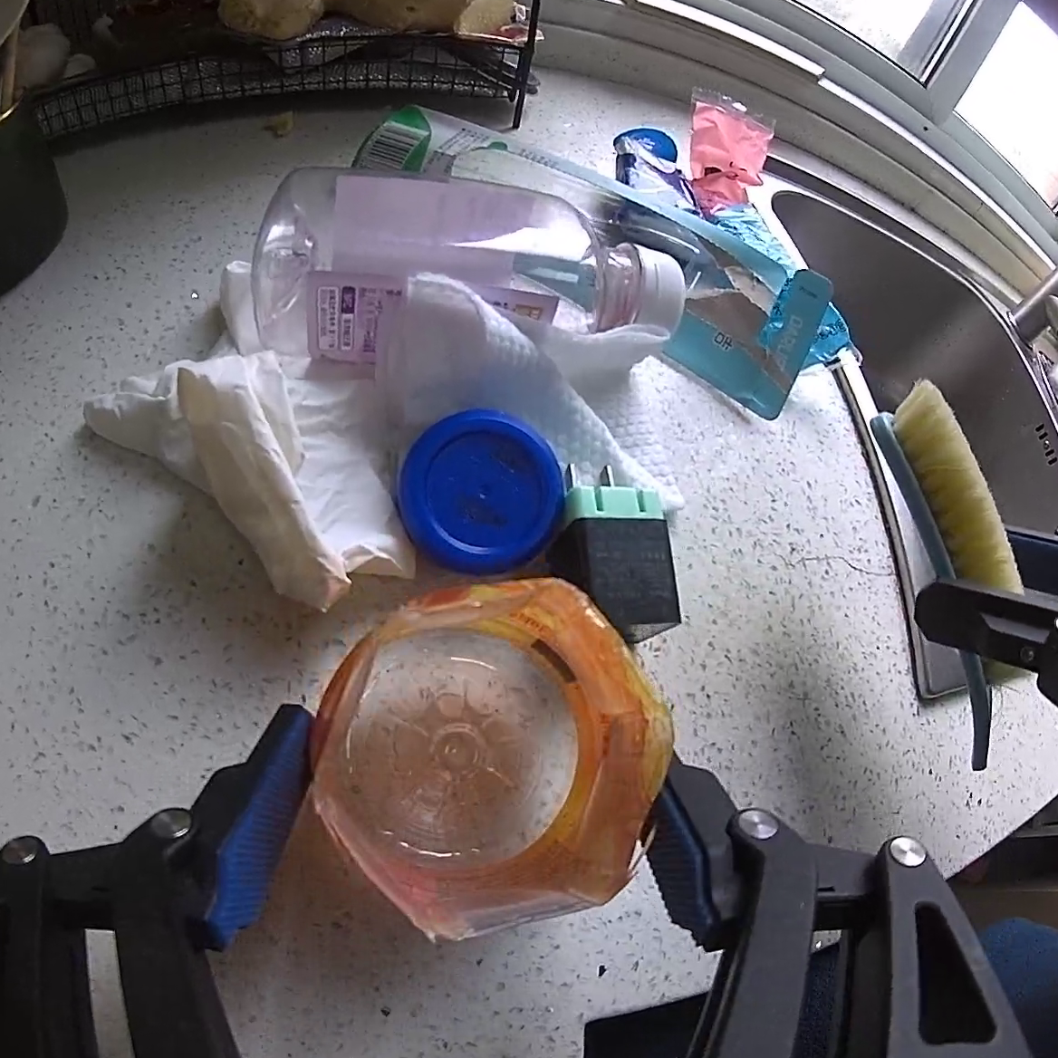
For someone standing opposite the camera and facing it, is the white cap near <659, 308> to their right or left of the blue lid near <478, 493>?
Left

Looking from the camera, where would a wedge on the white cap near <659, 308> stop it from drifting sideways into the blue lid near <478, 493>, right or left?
Left

